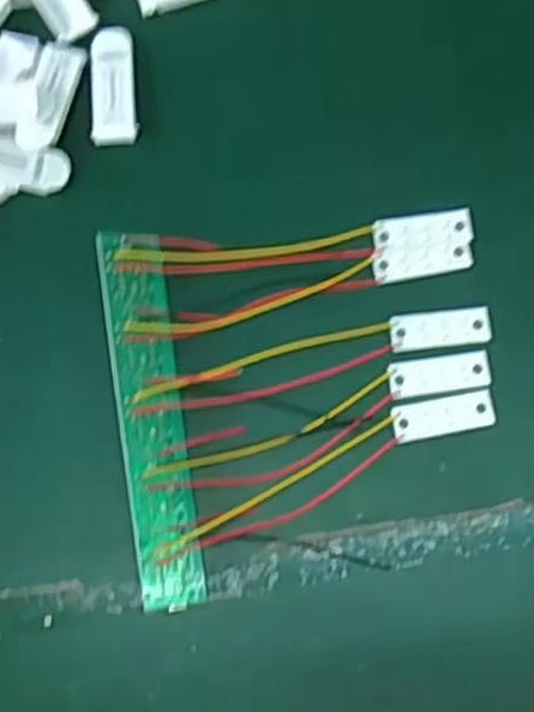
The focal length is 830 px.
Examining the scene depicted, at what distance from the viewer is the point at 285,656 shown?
361 millimetres

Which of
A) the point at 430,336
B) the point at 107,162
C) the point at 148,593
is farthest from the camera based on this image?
the point at 107,162

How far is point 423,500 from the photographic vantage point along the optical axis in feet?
1.228

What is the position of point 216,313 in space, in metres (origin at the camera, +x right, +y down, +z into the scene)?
(-0.024, -0.020, 0.402)

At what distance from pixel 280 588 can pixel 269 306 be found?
13.5 centimetres

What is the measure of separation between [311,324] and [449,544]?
0.402 ft

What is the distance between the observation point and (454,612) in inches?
14.25

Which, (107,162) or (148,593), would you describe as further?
(107,162)

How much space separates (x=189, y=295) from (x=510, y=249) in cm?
15.8

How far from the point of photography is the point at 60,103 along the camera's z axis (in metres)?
0.428

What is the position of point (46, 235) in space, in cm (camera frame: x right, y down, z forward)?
(-11.0, -5.9, 42.4)

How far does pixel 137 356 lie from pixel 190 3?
19.4 cm

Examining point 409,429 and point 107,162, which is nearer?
point 409,429

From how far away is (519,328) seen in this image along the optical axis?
39.4 cm

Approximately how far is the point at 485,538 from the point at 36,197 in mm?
275

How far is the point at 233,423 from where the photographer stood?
1.275ft

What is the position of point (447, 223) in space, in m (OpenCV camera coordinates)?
(0.088, -0.064, 0.410)

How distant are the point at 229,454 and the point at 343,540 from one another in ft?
0.218

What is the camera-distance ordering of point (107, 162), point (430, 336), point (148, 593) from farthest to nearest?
point (107, 162) → point (430, 336) → point (148, 593)

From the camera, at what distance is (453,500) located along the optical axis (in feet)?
1.227

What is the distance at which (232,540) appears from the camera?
37.5cm

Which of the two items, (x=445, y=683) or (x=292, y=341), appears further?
(x=292, y=341)

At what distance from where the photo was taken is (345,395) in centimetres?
39.0
